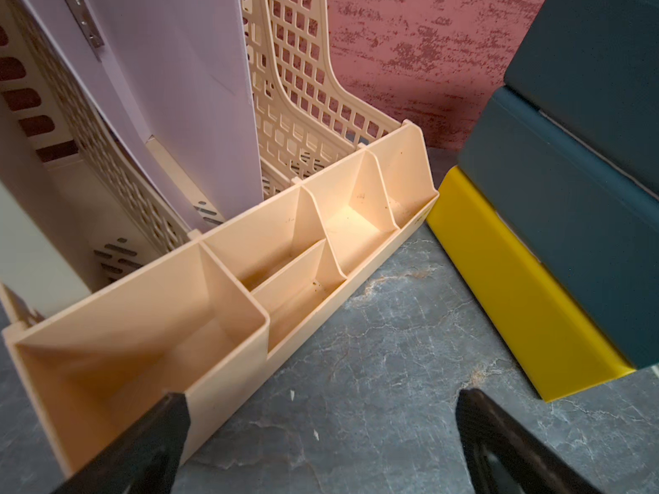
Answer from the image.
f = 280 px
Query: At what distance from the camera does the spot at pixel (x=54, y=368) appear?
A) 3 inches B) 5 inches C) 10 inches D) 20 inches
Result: B) 5 inches
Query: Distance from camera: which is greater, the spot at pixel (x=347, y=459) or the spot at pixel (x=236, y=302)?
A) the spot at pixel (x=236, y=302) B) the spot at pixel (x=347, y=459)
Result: B) the spot at pixel (x=347, y=459)
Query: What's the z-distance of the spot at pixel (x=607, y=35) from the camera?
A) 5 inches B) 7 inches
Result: B) 7 inches
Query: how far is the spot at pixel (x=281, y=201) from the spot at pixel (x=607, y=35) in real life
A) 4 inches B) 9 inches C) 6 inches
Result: B) 9 inches
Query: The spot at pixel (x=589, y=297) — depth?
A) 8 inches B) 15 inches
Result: A) 8 inches
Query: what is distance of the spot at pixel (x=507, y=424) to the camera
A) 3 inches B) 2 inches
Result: A) 3 inches
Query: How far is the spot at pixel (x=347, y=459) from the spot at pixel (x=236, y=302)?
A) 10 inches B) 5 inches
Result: B) 5 inches
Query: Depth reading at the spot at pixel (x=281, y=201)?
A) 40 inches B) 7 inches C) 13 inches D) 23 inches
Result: B) 7 inches
